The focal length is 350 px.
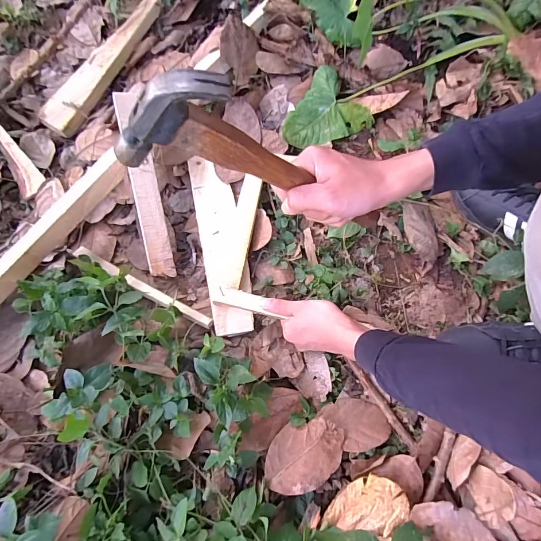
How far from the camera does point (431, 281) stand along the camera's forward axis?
1.754 feet

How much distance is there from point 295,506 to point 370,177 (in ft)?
1.335

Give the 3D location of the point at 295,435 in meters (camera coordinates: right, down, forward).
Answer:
(0.032, 0.213, 0.451)

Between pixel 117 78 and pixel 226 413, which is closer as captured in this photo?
pixel 226 413

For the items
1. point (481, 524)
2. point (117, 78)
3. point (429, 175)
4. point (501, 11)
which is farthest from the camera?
point (117, 78)

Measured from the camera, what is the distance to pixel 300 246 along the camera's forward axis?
56.7 centimetres

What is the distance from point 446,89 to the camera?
564 mm

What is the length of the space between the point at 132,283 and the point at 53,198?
23.3cm

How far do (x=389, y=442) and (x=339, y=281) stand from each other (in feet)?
0.752

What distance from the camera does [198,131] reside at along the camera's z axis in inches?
10.01

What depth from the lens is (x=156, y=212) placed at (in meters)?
0.561

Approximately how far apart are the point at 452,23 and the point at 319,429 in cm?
67.5

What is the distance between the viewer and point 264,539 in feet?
1.316

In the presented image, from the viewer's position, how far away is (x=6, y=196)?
0.623 metres

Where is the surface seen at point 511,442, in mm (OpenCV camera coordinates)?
(172, 123, 248)

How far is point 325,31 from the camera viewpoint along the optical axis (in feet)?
2.116

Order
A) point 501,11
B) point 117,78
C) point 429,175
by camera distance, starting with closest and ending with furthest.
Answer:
point 429,175
point 501,11
point 117,78

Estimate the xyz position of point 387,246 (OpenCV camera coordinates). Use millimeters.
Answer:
(188, -39, 558)

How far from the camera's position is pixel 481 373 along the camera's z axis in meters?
0.283

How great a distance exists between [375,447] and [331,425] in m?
0.064

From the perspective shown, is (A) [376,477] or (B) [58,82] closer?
(A) [376,477]

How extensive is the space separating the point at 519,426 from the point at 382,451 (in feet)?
0.819

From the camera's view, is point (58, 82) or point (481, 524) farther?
point (58, 82)
